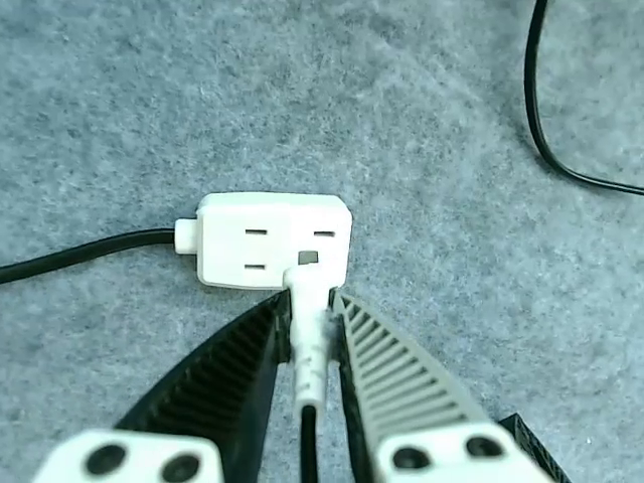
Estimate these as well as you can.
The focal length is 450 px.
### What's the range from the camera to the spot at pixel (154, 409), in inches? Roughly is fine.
3 in.

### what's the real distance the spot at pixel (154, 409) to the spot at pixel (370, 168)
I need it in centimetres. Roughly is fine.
11 cm.

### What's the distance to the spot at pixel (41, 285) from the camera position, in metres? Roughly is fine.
0.15 m.

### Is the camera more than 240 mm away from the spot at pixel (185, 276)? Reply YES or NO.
NO.

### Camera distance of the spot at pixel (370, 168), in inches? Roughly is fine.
7 in.

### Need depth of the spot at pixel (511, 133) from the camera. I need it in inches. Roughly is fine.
7 in.

